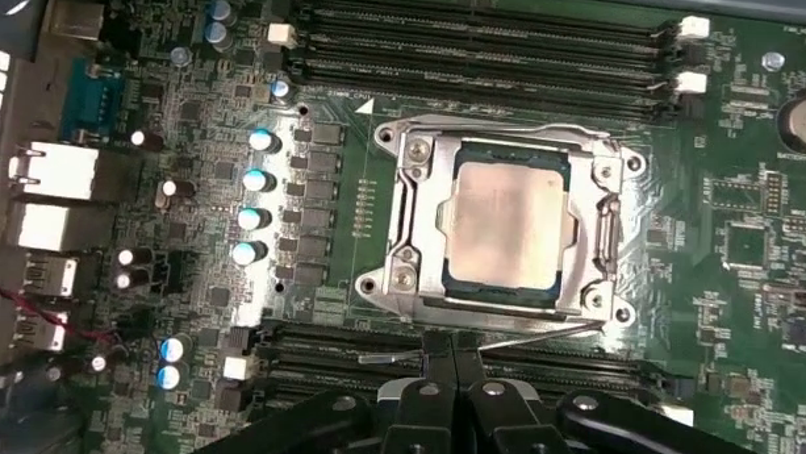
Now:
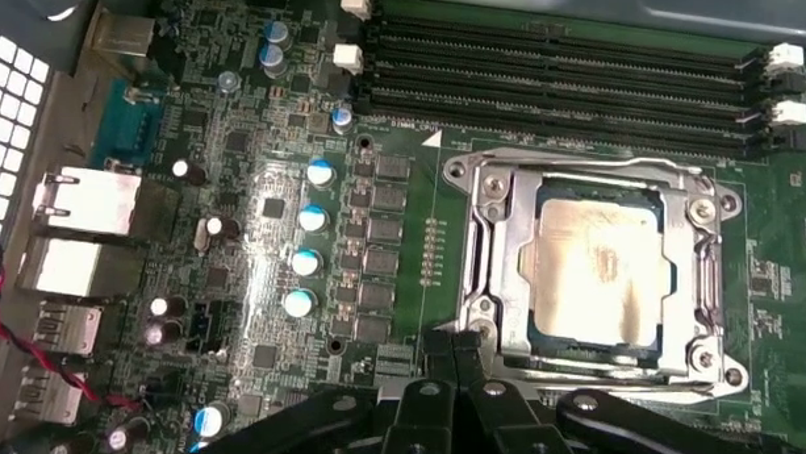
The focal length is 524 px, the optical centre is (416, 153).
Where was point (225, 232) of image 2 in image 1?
[180, 193]
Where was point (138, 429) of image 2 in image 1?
[117, 355]
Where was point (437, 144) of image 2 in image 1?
[369, 111]
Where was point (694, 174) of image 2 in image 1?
[603, 138]
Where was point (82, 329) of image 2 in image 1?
[62, 276]
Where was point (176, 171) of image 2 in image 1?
[135, 141]
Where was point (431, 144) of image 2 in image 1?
[364, 111]
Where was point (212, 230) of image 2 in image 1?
[167, 192]
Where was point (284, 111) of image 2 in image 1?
[231, 82]
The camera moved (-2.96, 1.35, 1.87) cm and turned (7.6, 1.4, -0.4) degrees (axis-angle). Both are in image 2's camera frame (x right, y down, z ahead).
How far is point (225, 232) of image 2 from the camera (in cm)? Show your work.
In image 1: (180, 193)
Lens distortion: small
Corrected for the turn = (180, 193) rotated by (-7.6, -1.4, 0.4) degrees = (159, 263)
Parallax in x = 159 − 225 = -66 px
Pixels from centre = 159 − 416 = -257 px
Depth = (focal length × move right − pixels from centre × move ahead) ÷ parallax = (524 × (-2.96) − (-257) × 1.87) ÷ (-66) = (-1551.04 − (-480.59)) ÷ (-66) = -1070.45 ÷ (-66) = 16.2 cm
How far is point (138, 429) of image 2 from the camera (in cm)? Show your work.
In image 1: (117, 355)
Lens distortion: small
Corrected for the turn = (117, 355) rotated by (-7.6, -1.4, 0.4) degrees = (78, 441)
Parallax in x = 78 − 138 = -60 px
Pixels from centre = 78 − 416 = -338 px
Depth = (focal length × move right − pixels from centre × move ahead) ÷ parallax = (524 × (-2.96) − (-338) × 1.87) ÷ (-60) = (-1551.04 − (-632.06)) ÷ (-60) = -918.98 ÷ (-60) = 15.3 cm
